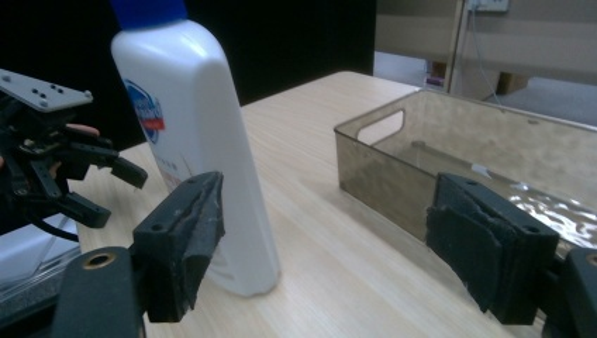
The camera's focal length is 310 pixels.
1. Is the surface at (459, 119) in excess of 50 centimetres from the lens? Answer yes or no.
no
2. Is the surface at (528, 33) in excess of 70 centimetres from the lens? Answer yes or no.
yes
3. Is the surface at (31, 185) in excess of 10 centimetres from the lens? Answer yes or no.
yes
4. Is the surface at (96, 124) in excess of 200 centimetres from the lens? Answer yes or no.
no
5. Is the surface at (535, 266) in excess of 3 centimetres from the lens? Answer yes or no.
yes
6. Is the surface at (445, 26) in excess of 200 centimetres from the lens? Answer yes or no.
no
